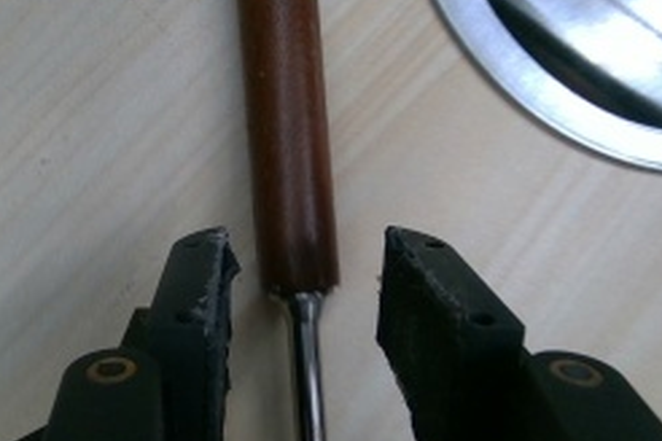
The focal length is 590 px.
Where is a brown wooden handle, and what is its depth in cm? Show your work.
Location: (297, 246)
Endpoints: (249, 107), (324, 101)
Apparent span = √((324 − 249)² + (107 − 101)²) = 75 px
Physical span ≈ 1.7 cm
Distance from the camera = focal length × physical span ÷ apparent span = 590 × 1.7 ÷ 75 = 13.4 cm
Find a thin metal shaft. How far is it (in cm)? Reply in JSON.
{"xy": [305, 302], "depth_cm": 12.7}
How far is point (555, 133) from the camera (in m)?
0.144
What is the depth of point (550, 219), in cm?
14.3
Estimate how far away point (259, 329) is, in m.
0.136
